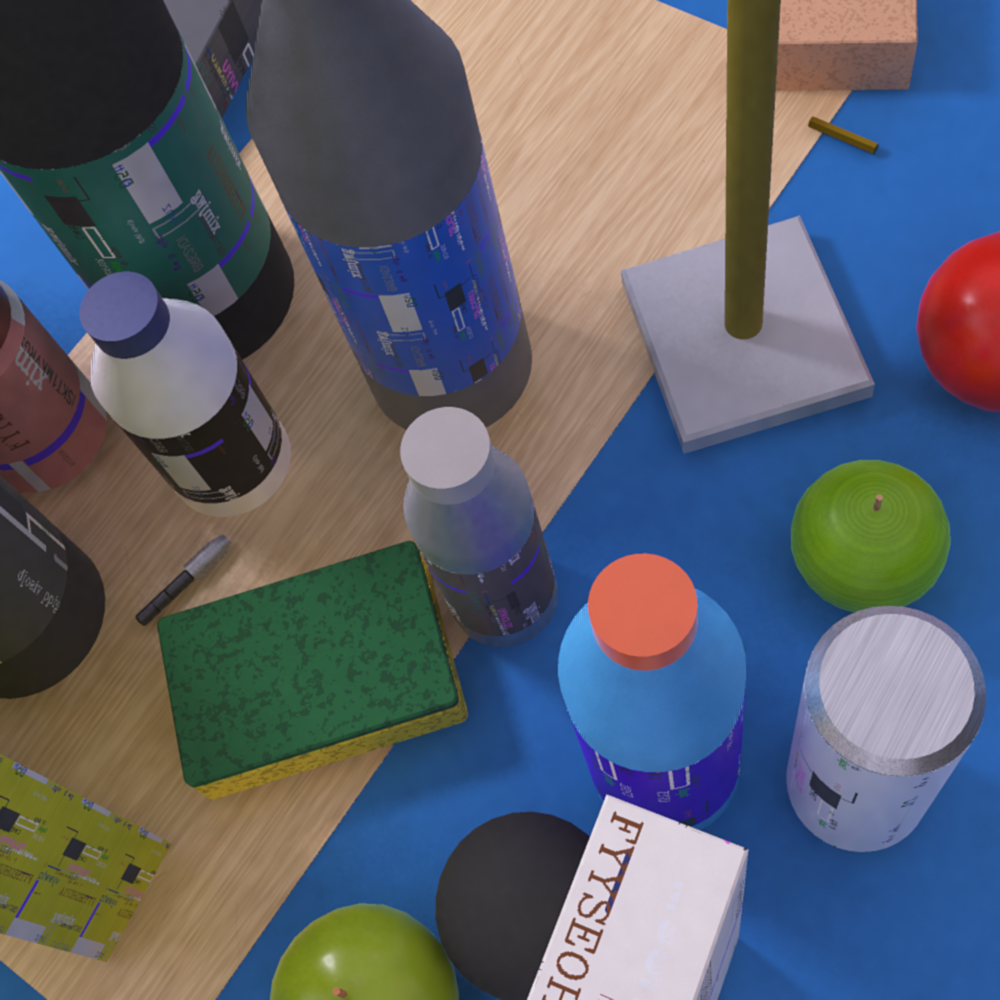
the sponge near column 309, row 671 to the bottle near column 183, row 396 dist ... 119 millimetres
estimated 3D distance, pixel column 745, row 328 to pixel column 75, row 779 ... 341 millimetres
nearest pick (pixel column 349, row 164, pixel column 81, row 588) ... pixel column 349, row 164
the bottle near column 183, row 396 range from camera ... 538 millimetres
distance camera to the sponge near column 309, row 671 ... 557 millimetres
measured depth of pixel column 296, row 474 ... 628 millimetres
